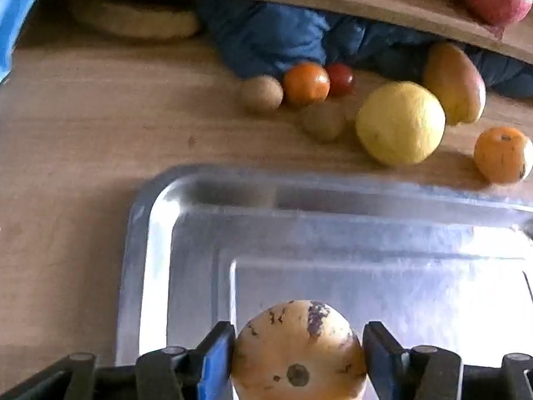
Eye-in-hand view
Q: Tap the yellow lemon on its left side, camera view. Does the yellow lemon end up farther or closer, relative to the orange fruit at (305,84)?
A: Farther.
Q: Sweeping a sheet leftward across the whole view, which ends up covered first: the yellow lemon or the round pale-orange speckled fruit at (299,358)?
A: The yellow lemon.
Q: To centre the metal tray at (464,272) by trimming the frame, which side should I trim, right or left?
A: Left.
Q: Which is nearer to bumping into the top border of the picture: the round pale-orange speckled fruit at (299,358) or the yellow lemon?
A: The yellow lemon.
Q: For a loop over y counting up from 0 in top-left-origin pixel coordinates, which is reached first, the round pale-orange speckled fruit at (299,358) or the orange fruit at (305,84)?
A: The orange fruit.
